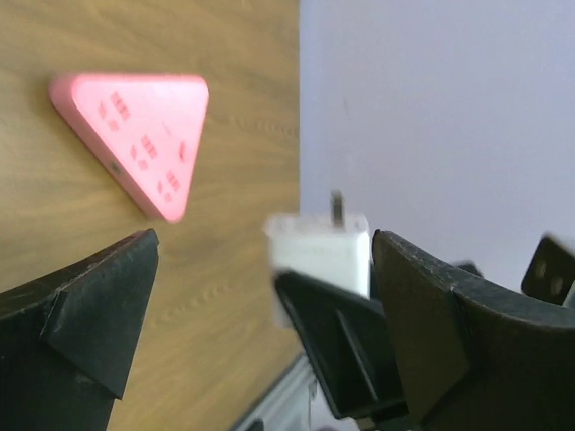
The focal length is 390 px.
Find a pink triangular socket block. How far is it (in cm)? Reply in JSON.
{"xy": [140, 124], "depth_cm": 31.5}
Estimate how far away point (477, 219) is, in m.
0.64
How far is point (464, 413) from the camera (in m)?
0.08
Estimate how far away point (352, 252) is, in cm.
19.8
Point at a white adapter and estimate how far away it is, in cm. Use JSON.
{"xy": [325, 247], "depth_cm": 20.0}
